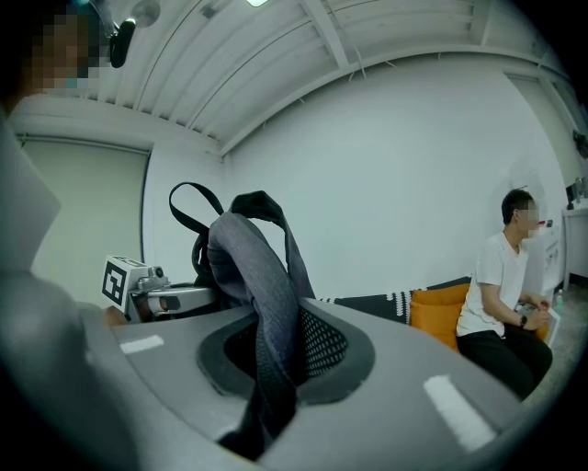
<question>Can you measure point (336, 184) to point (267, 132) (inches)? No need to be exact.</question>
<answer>55</answer>
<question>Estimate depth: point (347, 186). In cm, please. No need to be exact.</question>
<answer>125</answer>
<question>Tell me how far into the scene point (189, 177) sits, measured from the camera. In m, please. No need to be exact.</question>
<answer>1.77</answer>
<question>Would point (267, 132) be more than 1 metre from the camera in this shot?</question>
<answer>yep</answer>
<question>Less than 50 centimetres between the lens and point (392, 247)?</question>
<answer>nope</answer>
